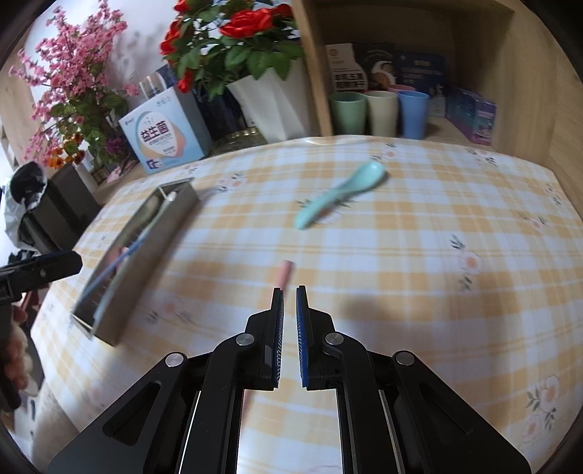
Looking through the camera, the spot at pixel (150, 248) is about 26.0 cm away.
Looking through the camera, the spot at pixel (198, 177) is about 43.3 cm away.
Looking through the camera, the spot at pixel (323, 375) is about 6.6 cm away.
Looking through the camera, the spot at pixel (425, 318) is about 15.3 cm away.
Looking through the camera, the spot at pixel (349, 331) is about 16.5 cm away.
Looking through the camera, the spot at pixel (136, 319) is about 21.7 cm away.
From where the picture was taken, the spot at pixel (285, 360) is about 16.0 cm away.
Straight-line distance, the spot at pixel (323, 375) to the spot at pixel (198, 177): 45.6 cm.
